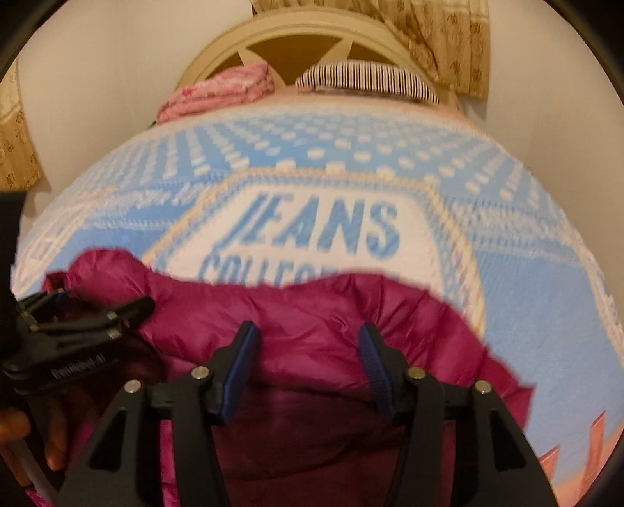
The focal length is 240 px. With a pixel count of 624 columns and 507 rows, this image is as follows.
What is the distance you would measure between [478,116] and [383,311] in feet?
5.377

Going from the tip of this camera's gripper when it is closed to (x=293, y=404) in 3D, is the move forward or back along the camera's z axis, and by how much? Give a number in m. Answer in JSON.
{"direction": "back", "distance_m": 0.025}

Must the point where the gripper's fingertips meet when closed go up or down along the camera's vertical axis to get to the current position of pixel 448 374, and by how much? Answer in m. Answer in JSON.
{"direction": "down", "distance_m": 0.024}

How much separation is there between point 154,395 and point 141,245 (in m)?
0.232

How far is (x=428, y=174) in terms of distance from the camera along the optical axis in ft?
1.020

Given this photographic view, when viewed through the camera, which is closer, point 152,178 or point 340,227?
point 340,227

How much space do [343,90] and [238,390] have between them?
1.132 meters

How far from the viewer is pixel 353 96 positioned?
802mm

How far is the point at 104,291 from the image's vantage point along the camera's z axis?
14.1 cm

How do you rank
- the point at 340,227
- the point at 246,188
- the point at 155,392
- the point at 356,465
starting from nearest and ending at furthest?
the point at 155,392 → the point at 356,465 → the point at 340,227 → the point at 246,188

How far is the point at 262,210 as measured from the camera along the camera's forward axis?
25.7 centimetres

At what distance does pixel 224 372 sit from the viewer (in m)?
0.075

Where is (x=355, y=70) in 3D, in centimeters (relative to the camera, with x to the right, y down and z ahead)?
(21.9, -86.7, 78.0)

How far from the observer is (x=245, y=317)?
0.134 metres

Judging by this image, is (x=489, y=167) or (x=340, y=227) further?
(x=489, y=167)

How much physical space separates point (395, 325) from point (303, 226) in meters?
0.137

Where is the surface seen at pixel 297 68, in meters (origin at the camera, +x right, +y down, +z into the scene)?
(-0.046, -1.128, 1.017)

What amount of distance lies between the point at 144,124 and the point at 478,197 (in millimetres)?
2215

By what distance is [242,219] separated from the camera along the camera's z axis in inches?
9.78

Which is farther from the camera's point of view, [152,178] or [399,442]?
[152,178]

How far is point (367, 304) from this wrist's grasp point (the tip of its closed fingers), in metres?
0.040

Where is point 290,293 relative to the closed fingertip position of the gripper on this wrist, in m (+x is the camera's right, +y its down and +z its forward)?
(-0.010, -0.020, 0.014)

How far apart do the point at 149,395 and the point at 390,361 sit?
0.089 m

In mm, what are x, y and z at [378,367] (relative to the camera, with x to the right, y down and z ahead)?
(28, 38, 82)

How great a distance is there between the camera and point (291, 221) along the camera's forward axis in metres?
0.242

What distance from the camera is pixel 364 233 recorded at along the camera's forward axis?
0.733ft

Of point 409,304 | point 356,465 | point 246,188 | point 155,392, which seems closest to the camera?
point 155,392
